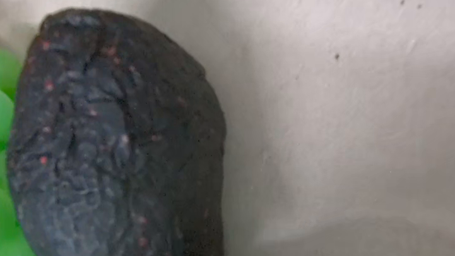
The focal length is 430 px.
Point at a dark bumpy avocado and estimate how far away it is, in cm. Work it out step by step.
Position in the image: (119, 125)
Edge pixels: (8, 173), (222, 177)
Size in the image = √((222 - 8)² + (177 - 173)²) = 214 px
Real size ≈ 5.2 cm
Distance = focal length · real size / size in the image = 430 · 5.2 / 214 = 10.4 cm
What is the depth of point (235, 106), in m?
0.13
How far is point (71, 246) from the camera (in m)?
0.10
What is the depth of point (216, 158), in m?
0.12
